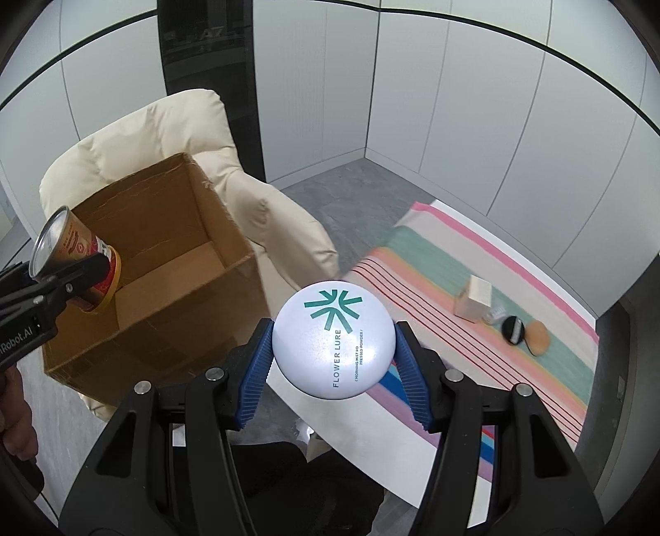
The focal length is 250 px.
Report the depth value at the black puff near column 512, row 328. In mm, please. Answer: The camera is 340 mm from the black puff near column 512, row 328.
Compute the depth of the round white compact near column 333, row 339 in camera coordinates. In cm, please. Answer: Close to 10.4 cm.
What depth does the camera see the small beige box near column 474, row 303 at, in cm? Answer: 33.8 cm, roughly.
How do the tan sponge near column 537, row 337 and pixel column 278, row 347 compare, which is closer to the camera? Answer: The nearer one is pixel column 278, row 347.
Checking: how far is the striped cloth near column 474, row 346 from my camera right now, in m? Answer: Roughly 0.338 m from the viewpoint.
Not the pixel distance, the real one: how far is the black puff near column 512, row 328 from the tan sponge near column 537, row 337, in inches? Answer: roughly 2.5 in
